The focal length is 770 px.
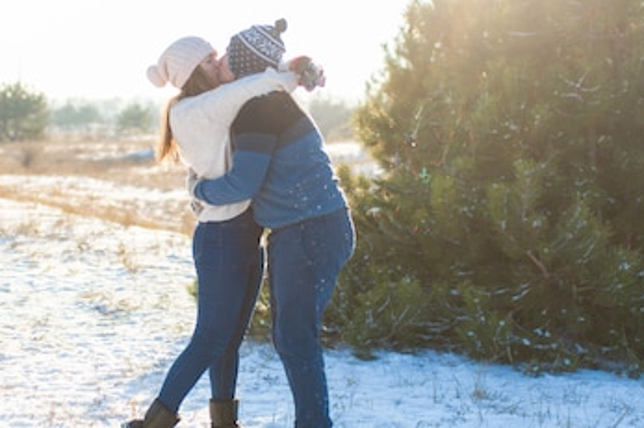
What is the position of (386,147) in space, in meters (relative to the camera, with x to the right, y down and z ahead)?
(0.57, -0.60, 6.96)

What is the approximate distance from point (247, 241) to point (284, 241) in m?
0.20

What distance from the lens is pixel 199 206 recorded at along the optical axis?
354cm

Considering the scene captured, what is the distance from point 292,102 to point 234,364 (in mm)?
1386

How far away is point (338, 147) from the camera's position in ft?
161

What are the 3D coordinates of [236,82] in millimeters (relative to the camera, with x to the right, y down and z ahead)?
(-361, -558, 3225)

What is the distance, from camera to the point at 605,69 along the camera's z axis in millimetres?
6092

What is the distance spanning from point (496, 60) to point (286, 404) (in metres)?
3.27

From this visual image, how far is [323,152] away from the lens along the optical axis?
3493mm

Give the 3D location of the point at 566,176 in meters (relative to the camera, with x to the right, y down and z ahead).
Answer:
(1.88, -0.30, 6.22)

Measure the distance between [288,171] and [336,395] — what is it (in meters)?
2.26

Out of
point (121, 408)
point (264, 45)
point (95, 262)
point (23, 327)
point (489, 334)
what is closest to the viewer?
point (264, 45)

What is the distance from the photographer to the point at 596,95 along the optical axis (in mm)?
6008

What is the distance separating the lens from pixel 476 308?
593cm

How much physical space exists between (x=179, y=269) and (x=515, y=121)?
5.51m

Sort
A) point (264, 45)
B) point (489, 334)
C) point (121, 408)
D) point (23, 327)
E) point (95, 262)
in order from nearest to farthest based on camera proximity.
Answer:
point (264, 45), point (121, 408), point (489, 334), point (23, 327), point (95, 262)

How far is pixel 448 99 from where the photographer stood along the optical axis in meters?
6.26

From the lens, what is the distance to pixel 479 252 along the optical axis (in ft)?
20.4

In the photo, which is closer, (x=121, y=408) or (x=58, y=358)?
(x=121, y=408)

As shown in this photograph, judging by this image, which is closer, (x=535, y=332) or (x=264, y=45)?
(x=264, y=45)

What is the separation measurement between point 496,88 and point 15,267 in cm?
681

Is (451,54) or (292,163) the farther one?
(451,54)

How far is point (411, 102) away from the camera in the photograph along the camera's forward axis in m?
6.91
